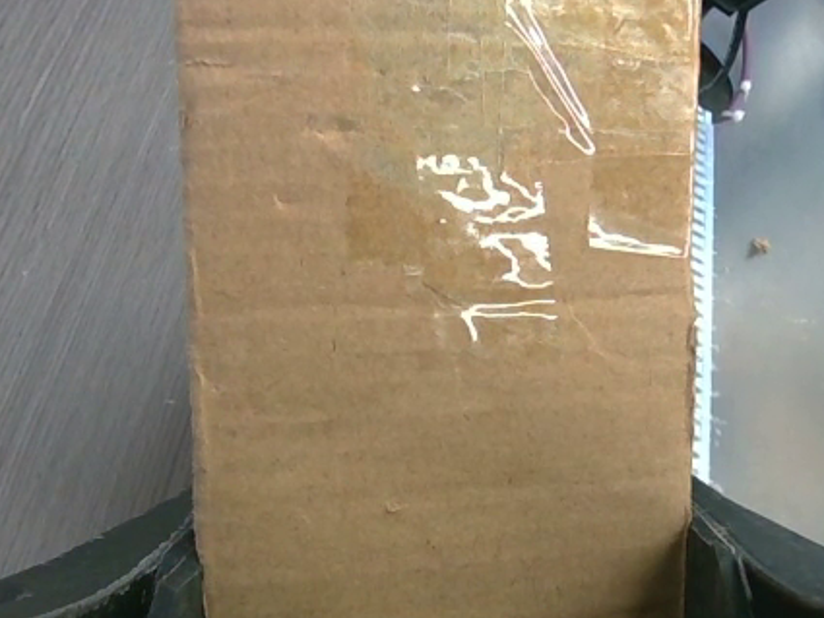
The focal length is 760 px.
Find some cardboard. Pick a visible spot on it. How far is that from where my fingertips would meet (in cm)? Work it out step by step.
Where the fingertips would meet: at (457, 457), depth: about 14.9 cm
Cardboard: at (441, 90), depth: about 8.9 cm
Forward = object depth - fingertip depth = 8.9 - 14.9 = -6.0 cm
Right of the fingertips: about -0.1 cm
Down from the fingertips: about -5.0 cm
Straight-line distance = sqrt(forward^2 + right^2 + down^2) = sqrt((-6.0)^2 + (-0.1)^2 + (-5.0)^2) = 7.8 cm
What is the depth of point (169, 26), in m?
0.416
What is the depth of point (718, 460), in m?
0.468
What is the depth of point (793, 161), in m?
0.614
